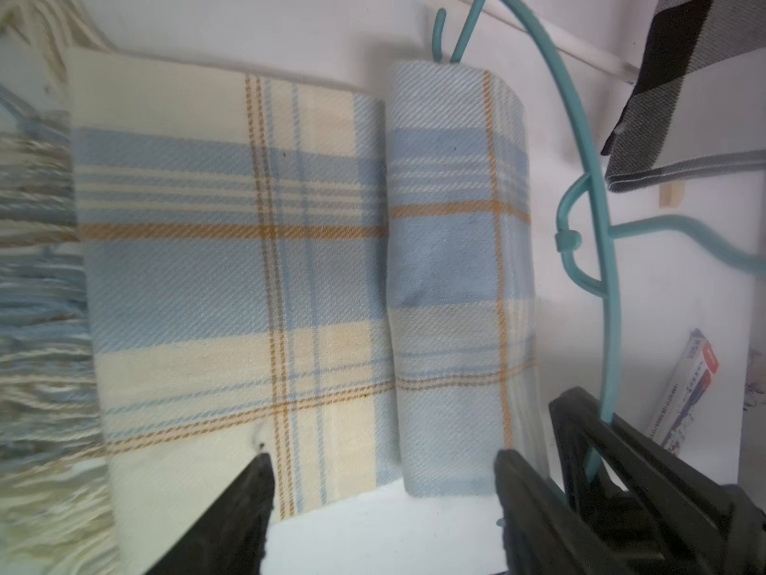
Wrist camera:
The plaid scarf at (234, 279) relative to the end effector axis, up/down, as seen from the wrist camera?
6 mm up
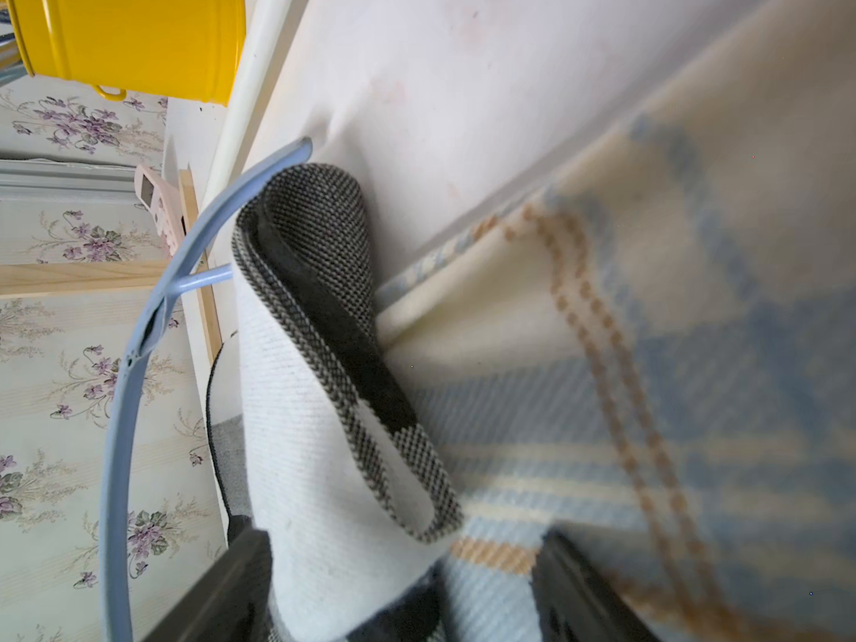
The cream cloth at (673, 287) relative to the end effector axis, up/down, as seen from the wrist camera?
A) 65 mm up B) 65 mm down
A)
